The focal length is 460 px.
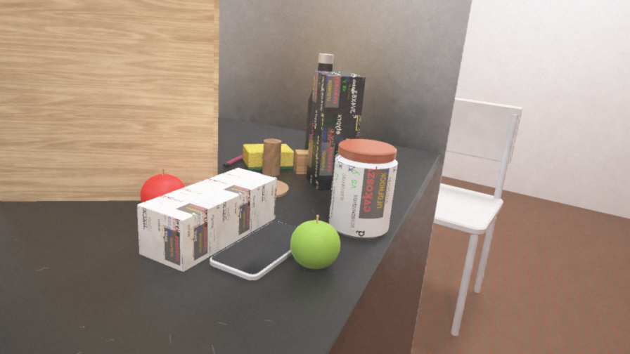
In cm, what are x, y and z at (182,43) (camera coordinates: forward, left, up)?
(66.6, 19.2, 19.3)

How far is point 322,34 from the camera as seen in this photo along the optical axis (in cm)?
120.7

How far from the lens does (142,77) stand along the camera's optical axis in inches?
26.38

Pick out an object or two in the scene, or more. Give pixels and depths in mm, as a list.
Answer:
- phone [256,252]: 578 mm
- jar [363,188]: 627 mm
- box [204,217]: 549 mm

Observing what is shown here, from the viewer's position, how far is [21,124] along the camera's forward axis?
0.657 m

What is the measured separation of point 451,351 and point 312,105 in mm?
1253

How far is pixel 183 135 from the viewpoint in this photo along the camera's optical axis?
0.709m

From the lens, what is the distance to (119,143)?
694 mm

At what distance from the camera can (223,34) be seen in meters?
1.313

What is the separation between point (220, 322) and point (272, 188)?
0.255 metres

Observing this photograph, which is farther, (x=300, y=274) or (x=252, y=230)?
(x=252, y=230)

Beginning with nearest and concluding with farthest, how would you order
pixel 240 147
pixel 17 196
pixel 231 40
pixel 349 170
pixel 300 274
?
pixel 300 274 < pixel 349 170 < pixel 17 196 < pixel 240 147 < pixel 231 40

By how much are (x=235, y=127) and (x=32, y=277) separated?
80.9 cm

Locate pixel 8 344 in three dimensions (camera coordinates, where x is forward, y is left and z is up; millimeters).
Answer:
(402, 269, -147)

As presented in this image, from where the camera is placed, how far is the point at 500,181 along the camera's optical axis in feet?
6.316

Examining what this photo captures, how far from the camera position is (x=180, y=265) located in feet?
1.756

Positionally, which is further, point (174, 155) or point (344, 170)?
point (174, 155)

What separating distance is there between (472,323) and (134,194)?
157.7 cm
